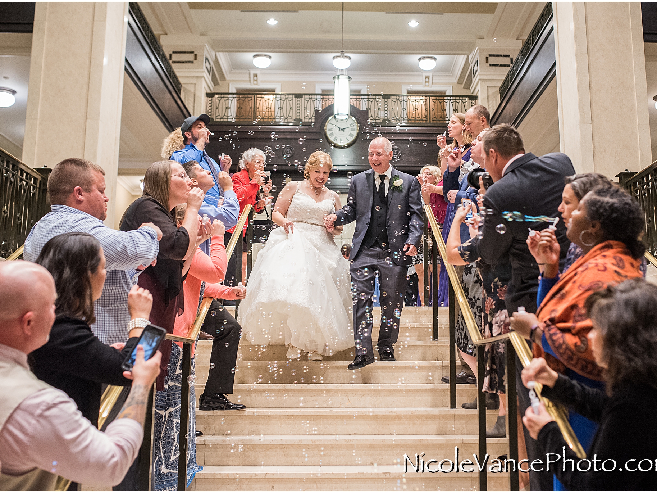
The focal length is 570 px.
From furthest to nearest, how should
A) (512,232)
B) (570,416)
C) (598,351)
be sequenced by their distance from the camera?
1. (512,232)
2. (570,416)
3. (598,351)

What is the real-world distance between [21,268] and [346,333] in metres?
3.21

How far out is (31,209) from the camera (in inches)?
221

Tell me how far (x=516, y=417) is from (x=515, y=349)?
31 centimetres

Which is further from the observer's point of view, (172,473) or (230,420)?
(230,420)

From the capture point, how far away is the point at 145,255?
233cm

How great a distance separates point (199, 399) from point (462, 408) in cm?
182

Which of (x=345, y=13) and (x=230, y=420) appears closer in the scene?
(x=230, y=420)

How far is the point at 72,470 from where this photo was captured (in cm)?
147

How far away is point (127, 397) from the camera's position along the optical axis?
1.72m

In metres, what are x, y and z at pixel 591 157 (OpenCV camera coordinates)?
(2.73, -0.93, 5.91)

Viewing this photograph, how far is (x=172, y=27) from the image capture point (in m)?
12.0

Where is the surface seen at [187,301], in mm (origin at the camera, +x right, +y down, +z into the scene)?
(-828, 322, 3341)

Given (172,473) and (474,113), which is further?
(474,113)

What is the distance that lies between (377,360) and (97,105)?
4349 millimetres

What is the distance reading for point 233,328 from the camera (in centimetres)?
385

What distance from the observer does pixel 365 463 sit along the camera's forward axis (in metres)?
3.35

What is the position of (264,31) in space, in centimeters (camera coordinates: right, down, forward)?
(-140, -470, 1247)

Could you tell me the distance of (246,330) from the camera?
456cm

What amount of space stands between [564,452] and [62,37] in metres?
6.88

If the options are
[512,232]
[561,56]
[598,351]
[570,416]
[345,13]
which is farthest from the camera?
[345,13]

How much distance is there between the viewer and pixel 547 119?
9473 millimetres

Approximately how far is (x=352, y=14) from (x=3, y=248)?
8.89 meters
